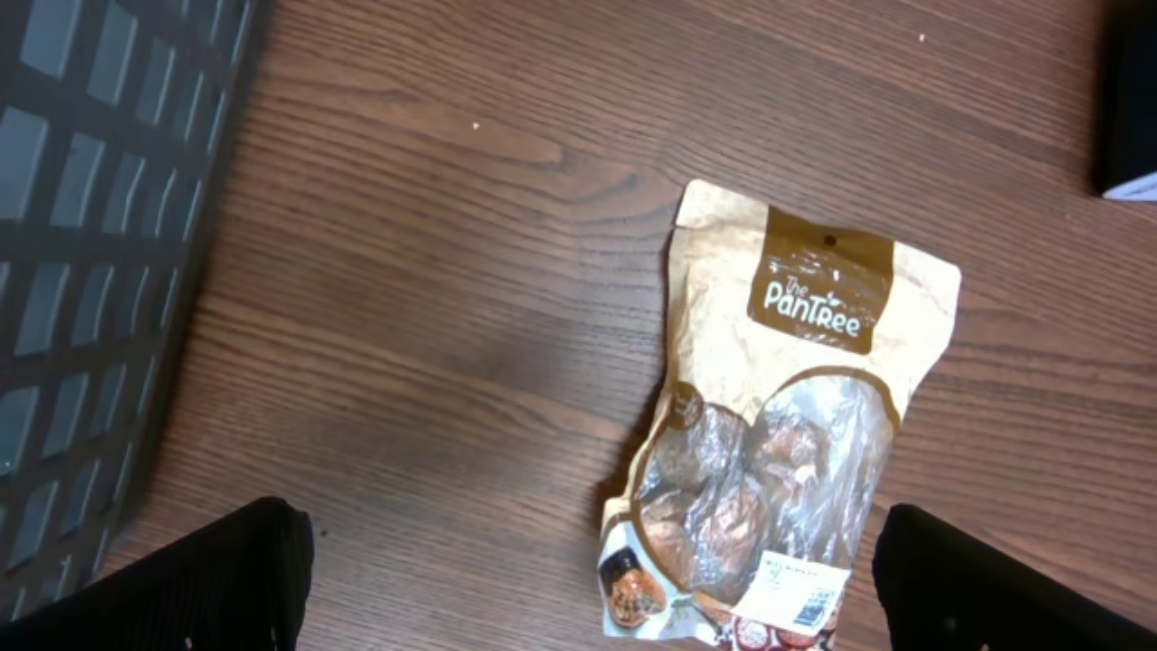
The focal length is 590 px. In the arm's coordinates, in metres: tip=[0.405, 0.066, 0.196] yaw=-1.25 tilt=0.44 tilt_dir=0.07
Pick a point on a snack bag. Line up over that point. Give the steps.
Snack bag: pixel (814, 306)
Going straight down, the gripper lands at: (530, 380)
Error right in the picture ~ 0.138 m
Error up in the picture ~ 0.039 m
Picture right, in the arm's axes = (cos(yaw), sin(yaw)) = (cos(-1.25), sin(-1.25)) = (0.315, -0.949)
Picture up, in the arm's axes = (-sin(yaw), cos(yaw)) = (0.949, 0.315)
Move = error right * picture right + error up * picture up = 0.138 * (0.315, -0.949) + 0.039 * (0.949, 0.315) = (0.080, -0.119) m
Goal = tip + move = (0.405, 0.066) + (0.080, -0.119) = (0.485, -0.053) m
Length of the move = sqrt(0.080**2 + (-0.119)**2) = 0.143 m
Lined up to begin with (within 0.02 m)? 0.143 >= 0.02, so no
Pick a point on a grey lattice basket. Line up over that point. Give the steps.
Grey lattice basket: pixel (127, 71)
Going straight down, the gripper lands at: (530, 380)
Error right in the picture ~ -0.124 m
Error up in the picture ~ 0.106 m
Picture right, in the arm's axes = (cos(yaw), sin(yaw)) = (cos(-1.25), sin(-1.25)) = (0.315, -0.949)
Picture up, in the arm's axes = (-sin(yaw), cos(yaw)) = (0.949, 0.315)
Move = error right * picture right + error up * picture up = -0.124 * (0.315, -0.949) + 0.106 * (0.949, 0.315) = (0.062, 0.151) m
Goal = tip + move = (0.405, 0.066) + (0.062, 0.151) = (0.467, 0.217) m
Length of the move = sqrt(0.062**2 + 0.151**2) = 0.163 m
Lined up to begin with (within 0.02 m)? 0.163 >= 0.02, so no
